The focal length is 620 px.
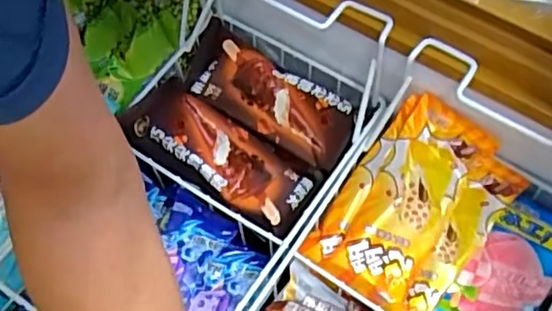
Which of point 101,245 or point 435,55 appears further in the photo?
point 435,55

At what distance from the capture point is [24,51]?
0.301m

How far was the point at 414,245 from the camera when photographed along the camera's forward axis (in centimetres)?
54.8

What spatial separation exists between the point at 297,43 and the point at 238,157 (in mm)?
139

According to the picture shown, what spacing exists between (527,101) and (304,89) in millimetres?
215

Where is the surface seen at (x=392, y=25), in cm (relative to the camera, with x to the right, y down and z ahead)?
(10.2, -11.4, 54.3)

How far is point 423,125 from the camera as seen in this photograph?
58.0 centimetres

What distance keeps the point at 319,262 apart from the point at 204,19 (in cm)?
28.6

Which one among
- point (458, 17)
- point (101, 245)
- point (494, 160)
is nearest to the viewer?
point (101, 245)

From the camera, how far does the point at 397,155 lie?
568 millimetres

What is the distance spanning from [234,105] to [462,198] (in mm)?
243

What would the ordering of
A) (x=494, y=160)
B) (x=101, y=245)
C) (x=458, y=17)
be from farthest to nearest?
(x=494, y=160) > (x=458, y=17) > (x=101, y=245)

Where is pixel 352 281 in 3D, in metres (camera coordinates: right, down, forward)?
(0.066, 0.110, 0.540)

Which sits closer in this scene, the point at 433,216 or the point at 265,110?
the point at 433,216

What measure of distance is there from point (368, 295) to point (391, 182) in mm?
102

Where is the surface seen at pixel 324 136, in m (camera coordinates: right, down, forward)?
(0.049, -0.019, 0.625)

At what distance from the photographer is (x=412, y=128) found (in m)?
0.580

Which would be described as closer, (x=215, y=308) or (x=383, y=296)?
(x=383, y=296)

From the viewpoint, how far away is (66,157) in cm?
34.6

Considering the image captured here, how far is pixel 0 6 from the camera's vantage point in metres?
0.285

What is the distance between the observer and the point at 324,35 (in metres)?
0.638

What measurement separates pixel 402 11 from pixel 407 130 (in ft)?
0.359

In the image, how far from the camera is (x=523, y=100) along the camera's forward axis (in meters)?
0.511
